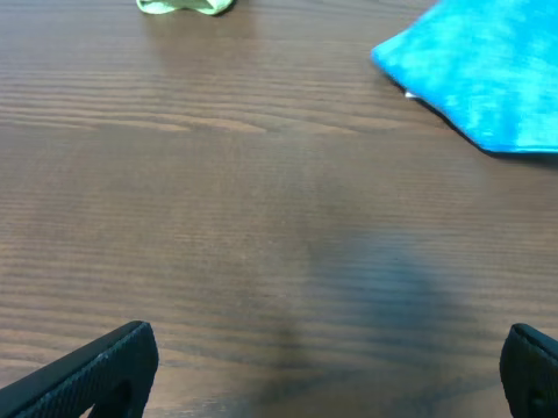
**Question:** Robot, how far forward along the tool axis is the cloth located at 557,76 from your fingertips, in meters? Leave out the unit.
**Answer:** 0.213

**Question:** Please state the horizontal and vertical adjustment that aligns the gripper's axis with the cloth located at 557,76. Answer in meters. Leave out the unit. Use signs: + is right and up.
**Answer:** (0.166, 0.040)

